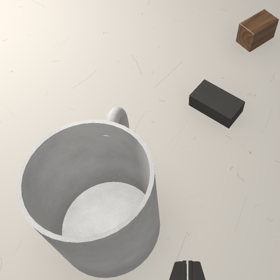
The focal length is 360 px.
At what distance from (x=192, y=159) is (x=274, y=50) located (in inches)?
7.36

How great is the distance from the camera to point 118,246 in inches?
9.36

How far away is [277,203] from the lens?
320 millimetres

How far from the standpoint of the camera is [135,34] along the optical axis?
17.88 inches

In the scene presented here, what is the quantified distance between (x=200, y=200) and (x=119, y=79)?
0.571 ft

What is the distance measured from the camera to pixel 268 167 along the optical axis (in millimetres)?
340

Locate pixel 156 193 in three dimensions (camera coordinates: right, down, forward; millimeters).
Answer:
(12, 39, 255)

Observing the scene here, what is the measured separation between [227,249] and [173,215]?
57 millimetres

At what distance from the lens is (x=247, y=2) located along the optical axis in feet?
1.556

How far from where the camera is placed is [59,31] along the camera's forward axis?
18.34 inches

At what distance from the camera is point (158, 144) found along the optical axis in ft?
1.195

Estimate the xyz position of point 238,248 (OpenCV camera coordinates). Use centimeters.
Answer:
(8.5, 9.4, 30.1)

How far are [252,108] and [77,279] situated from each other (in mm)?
242

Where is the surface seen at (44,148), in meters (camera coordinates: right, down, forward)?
(-0.066, 0.006, 0.259)

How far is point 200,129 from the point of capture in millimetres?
370

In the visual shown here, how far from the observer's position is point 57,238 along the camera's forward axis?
0.713ft
